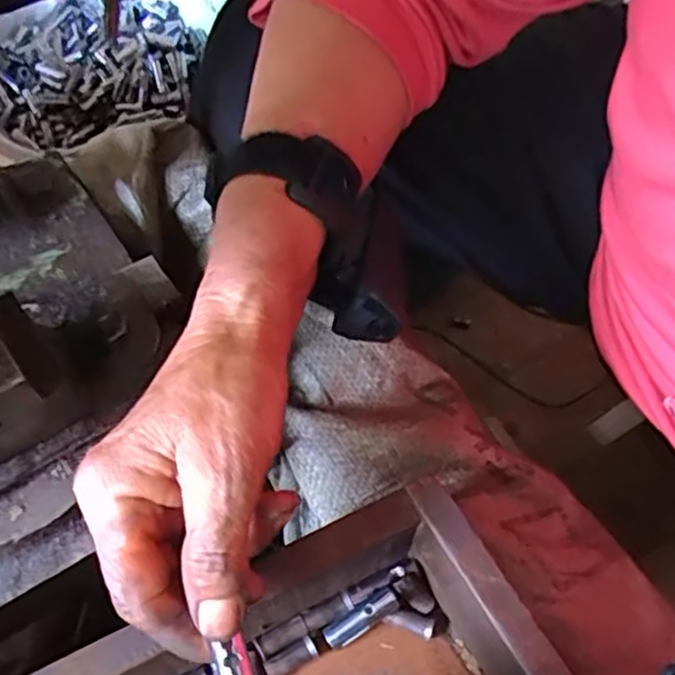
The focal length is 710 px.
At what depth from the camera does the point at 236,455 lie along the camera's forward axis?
0.229 m

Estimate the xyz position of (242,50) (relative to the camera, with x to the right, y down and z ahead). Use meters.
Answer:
(-0.055, -0.162, 0.425)

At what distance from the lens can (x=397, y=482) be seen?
0.363 metres

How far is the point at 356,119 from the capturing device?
12.51 inches

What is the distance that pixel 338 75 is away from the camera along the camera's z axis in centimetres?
31.0

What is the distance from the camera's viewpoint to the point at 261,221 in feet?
0.905

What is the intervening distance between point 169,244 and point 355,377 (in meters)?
0.139

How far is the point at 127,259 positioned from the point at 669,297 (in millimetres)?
271

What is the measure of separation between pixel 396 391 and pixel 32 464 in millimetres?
186

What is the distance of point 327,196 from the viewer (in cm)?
30.0

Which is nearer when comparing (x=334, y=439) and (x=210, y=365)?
(x=210, y=365)

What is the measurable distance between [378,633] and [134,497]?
154 millimetres

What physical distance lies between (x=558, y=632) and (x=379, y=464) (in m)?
0.116

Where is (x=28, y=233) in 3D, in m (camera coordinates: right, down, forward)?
(-0.164, -0.054, 0.377)

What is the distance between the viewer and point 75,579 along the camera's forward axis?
1.007 feet

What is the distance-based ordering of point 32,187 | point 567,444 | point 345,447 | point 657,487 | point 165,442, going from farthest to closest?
point 567,444, point 657,487, point 32,187, point 345,447, point 165,442

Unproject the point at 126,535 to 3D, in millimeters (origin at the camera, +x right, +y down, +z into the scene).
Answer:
(-71, 67, 229)

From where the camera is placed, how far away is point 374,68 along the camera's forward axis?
318mm

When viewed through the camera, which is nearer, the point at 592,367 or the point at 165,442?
the point at 165,442

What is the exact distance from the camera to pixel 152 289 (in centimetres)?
35.3

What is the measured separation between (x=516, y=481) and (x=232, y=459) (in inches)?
7.52

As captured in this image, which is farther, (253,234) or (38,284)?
(38,284)

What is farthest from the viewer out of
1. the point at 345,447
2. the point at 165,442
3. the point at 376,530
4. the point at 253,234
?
the point at 345,447
